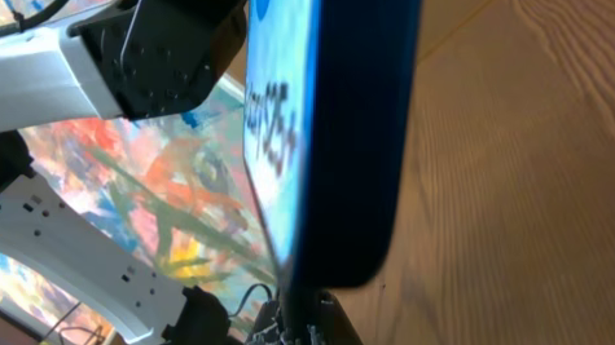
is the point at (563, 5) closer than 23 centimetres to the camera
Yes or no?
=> No.
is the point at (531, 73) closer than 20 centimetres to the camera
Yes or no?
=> No.
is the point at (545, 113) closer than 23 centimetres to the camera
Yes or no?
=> No.
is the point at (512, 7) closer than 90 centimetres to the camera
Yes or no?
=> Yes.
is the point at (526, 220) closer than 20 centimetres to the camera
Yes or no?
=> No.
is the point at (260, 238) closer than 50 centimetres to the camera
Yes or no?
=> No.
